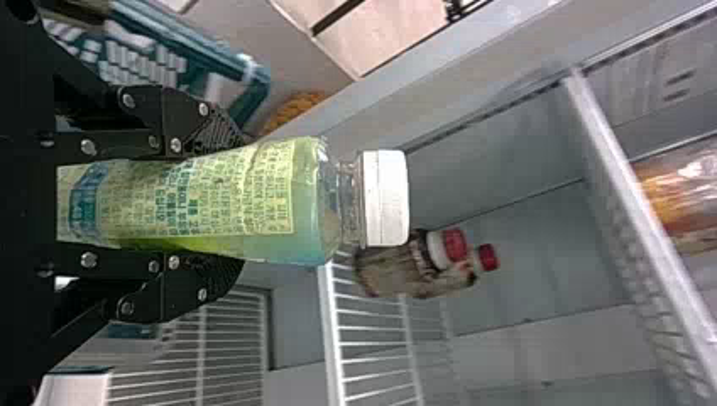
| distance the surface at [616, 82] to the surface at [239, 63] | 360 mm |
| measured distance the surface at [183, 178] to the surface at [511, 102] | 332 mm |
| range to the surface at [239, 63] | 227 mm |
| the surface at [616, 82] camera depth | 366 mm |
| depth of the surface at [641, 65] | 348 mm |
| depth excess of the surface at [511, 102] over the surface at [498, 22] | 75 mm |
